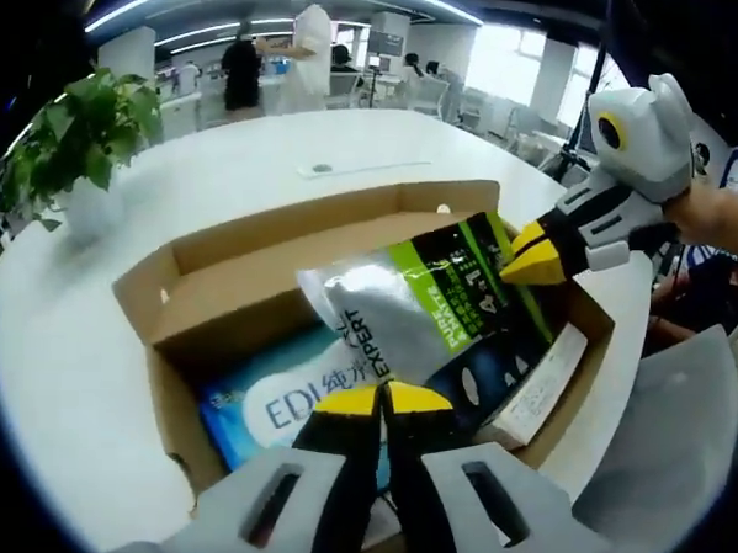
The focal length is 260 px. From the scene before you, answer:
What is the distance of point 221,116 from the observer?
84.05 inches

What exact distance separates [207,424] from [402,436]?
13.5 centimetres

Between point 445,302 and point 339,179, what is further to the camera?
point 339,179

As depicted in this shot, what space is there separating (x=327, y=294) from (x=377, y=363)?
44mm

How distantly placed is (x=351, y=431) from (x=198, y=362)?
0.116 meters

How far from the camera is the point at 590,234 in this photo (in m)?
0.121

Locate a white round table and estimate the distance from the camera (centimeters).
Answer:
(264, 149), 52.6 centimeters

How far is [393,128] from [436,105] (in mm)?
2745

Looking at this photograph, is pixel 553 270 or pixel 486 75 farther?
pixel 486 75

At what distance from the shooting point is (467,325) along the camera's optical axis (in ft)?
0.495

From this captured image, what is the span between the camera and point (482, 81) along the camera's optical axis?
3.827m

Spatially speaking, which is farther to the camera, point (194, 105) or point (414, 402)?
point (194, 105)

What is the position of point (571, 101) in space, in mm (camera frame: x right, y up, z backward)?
(3384, 2967, -2629)

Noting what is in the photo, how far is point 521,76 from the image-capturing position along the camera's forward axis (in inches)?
123.95

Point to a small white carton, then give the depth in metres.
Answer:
(542, 394), 0.128 metres

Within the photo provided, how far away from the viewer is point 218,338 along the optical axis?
0.130m

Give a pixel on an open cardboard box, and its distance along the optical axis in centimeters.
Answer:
(226,283), 17.3 centimeters

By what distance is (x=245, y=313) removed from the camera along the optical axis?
0.133 m

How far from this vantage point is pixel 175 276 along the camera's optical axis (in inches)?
8.05

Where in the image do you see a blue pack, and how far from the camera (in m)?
[270, 407], 0.139 m

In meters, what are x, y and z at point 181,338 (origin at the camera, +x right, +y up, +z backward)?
(-0.104, -0.035, -0.114)
